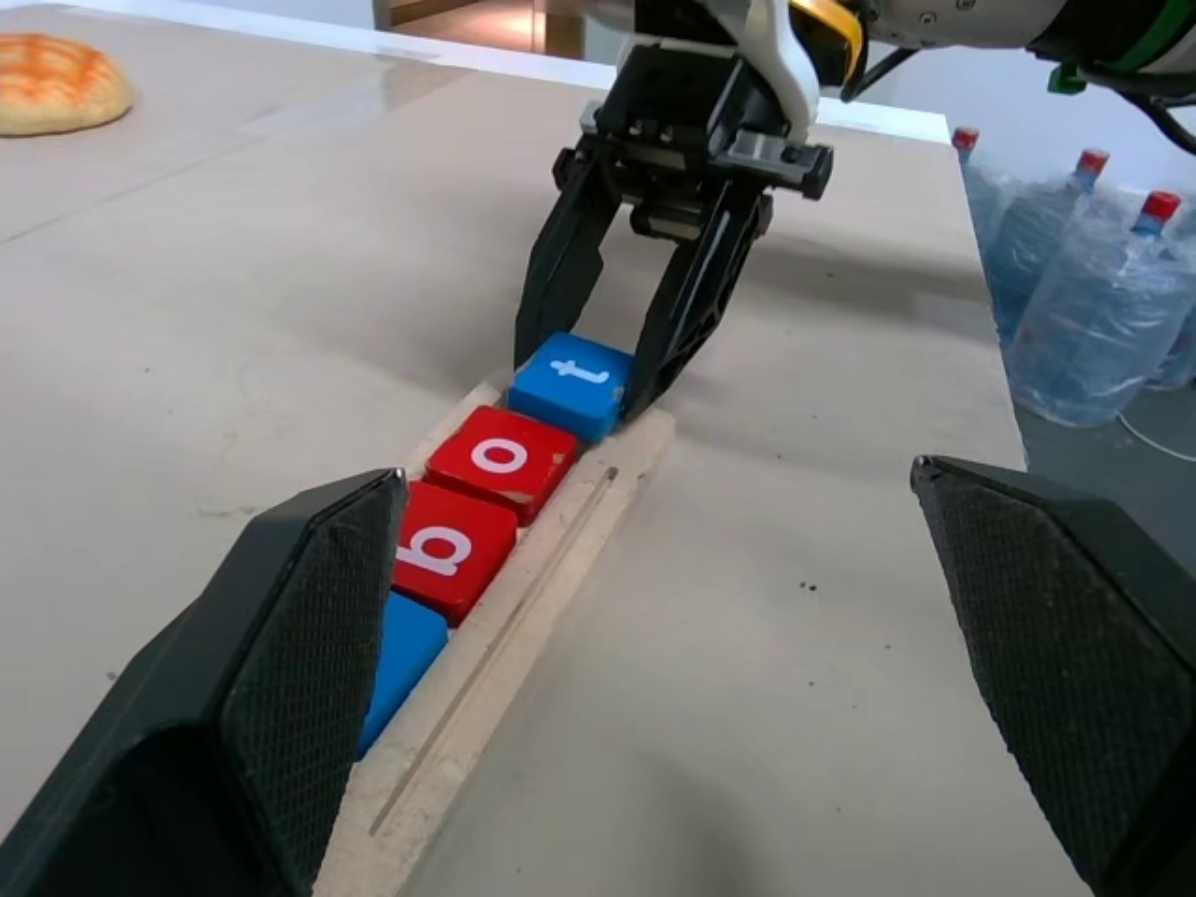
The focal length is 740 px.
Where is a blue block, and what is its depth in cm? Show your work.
Location: (570, 384)
Edge pixels: (527, 364), (619, 402)
Apparent size = √((619 − 527)² + (402 − 364)²) = 100 px
Actual size ≈ 3.0 cm
Distance from the camera = focal length × actual size ÷ apparent size = 740 × 3.0 ÷ 100 = 22.2 cm
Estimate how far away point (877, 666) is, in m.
0.168
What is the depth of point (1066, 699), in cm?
7.1
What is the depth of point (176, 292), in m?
0.270
